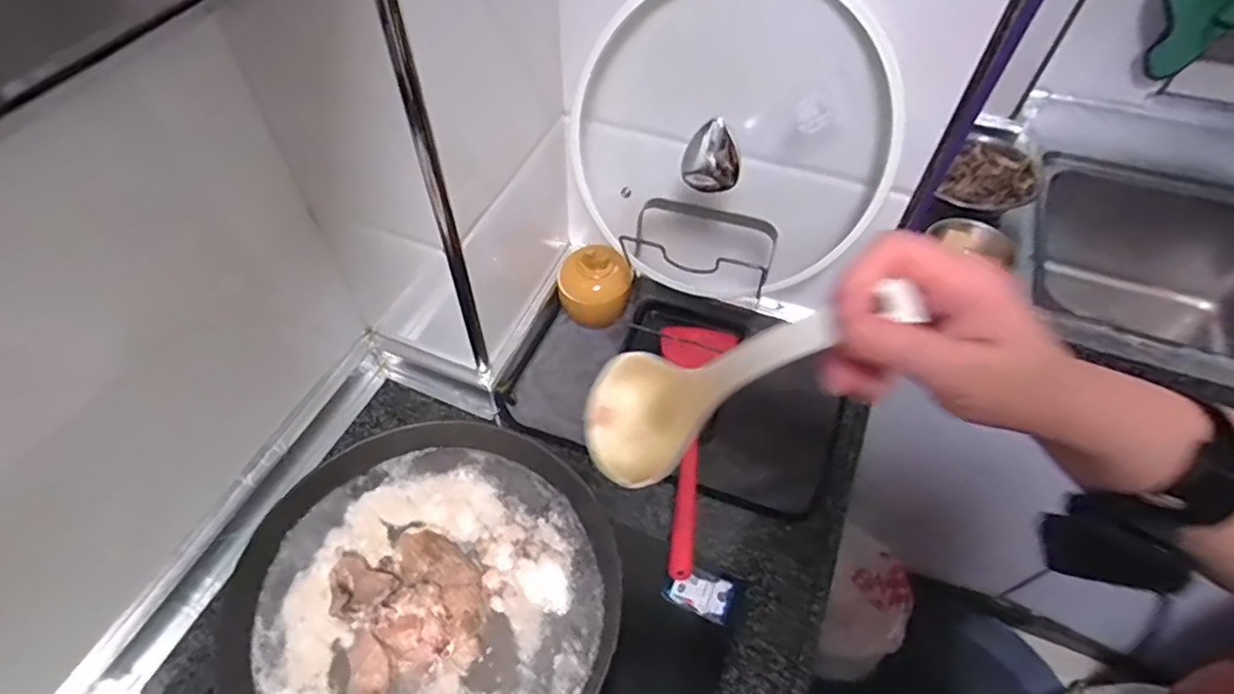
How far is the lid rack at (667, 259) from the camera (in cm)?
64.3
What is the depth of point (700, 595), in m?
0.598
